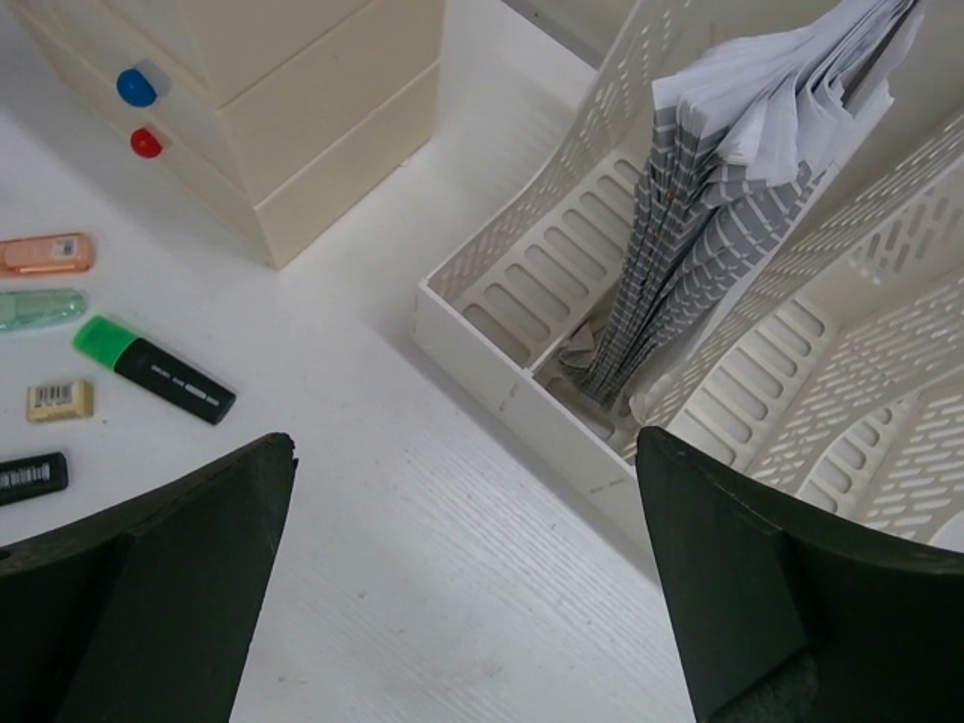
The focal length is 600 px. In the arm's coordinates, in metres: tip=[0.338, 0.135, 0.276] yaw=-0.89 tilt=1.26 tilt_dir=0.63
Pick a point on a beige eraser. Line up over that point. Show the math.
Beige eraser: at (51, 402)
Spot straight below the gripper: (414, 542)
Gap right in the image ≈ -0.226 m
Gap up in the image ≈ 0.078 m
Image right, in the arm's axes = (cos(yaw), sin(yaw)) = (cos(-0.89), sin(-0.89)) = (0.629, -0.777)
Image up, in the arm's axes = (-sin(yaw), cos(yaw)) = (0.777, 0.629)
Move = gap right · image right + gap up · image up = -0.226 · (0.629, -0.777) + 0.078 · (0.777, 0.629) = (-0.082, 0.225) m
New position = tip + move = (0.338, 0.135) + (-0.082, 0.225) = (0.256, 0.360) m
Distance to move = √((-0.082)² + 0.225²) = 0.239 m
Lined up before the move (within 0.02 m)? 0.239 ≥ 0.02, so no
